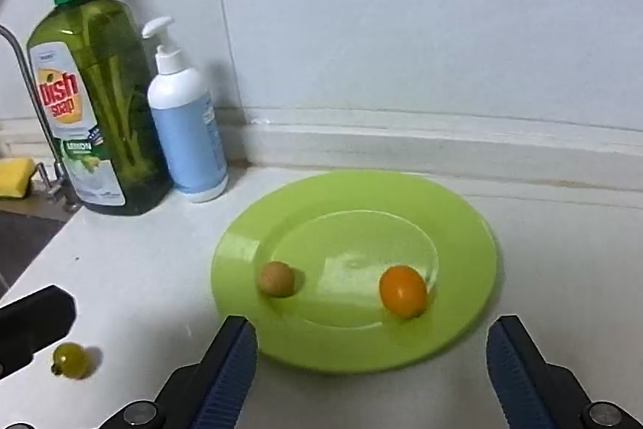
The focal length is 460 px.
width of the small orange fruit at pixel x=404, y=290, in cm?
3.2 cm

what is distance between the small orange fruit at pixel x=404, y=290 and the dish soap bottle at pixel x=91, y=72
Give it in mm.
325 mm

